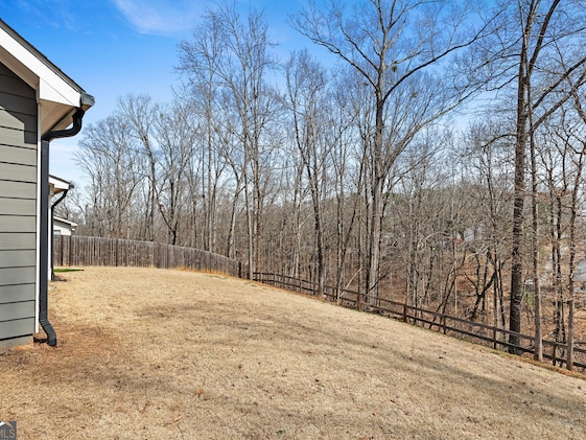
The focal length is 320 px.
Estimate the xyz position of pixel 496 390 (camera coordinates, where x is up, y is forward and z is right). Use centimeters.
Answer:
(-243, 473, 290)

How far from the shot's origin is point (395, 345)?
6.15m

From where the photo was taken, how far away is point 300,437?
9.36 ft

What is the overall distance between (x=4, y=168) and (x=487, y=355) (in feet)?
28.8

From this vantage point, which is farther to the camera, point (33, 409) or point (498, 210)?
point (498, 210)

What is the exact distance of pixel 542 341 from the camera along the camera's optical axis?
8.33 m

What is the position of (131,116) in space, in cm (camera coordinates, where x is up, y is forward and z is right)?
(832, 2578, -1305)

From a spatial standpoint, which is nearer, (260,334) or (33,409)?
(33,409)

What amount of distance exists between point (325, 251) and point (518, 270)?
17.2m

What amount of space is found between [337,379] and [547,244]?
6.78 metres

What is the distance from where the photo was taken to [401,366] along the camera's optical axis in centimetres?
501

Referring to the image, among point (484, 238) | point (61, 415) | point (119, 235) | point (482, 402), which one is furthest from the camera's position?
point (119, 235)

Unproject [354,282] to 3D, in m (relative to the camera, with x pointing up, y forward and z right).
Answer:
(-5.31, 27.68, 5.18)

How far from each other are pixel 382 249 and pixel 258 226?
8.95 meters

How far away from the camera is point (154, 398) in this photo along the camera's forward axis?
10.2 feet

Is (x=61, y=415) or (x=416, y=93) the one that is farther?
(x=416, y=93)

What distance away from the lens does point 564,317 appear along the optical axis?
11.1 meters

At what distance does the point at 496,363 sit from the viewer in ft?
20.8

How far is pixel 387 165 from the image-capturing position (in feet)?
43.1

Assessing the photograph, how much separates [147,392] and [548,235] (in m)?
8.85

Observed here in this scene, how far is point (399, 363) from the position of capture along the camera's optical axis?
514cm

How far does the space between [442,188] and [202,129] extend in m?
16.6

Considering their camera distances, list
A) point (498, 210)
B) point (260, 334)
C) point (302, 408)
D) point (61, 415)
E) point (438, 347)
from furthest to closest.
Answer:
point (498, 210) > point (438, 347) > point (260, 334) > point (302, 408) > point (61, 415)
